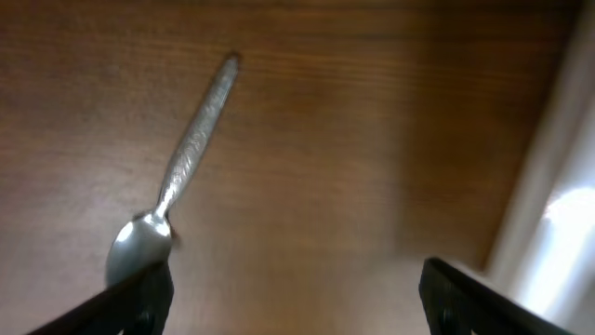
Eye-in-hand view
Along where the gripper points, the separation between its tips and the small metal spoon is 5.3 centimeters.
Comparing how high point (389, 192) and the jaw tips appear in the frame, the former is higher.
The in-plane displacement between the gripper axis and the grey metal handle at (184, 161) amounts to 5.3 centimeters left and 1.2 centimeters up.
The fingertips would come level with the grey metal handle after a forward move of 5.8 centimeters.
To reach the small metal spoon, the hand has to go left.
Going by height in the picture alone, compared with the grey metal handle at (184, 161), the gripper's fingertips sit lower.
